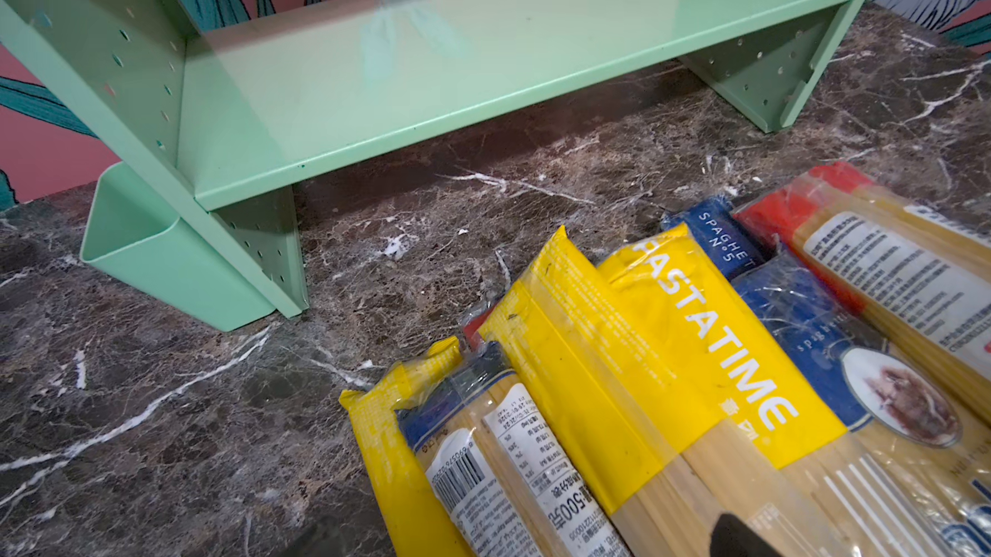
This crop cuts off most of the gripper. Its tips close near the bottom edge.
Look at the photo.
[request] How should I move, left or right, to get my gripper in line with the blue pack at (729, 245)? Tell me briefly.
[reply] Looks like right.
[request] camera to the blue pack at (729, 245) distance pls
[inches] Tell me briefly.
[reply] Maybe 11.3 inches.
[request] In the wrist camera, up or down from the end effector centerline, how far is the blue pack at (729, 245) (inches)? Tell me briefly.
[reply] 0.3 inches up relative to the gripper axis.
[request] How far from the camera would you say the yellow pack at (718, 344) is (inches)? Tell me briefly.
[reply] It's 8.2 inches away.
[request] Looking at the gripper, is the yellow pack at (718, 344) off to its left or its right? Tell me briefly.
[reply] The yellow pack at (718, 344)? right.
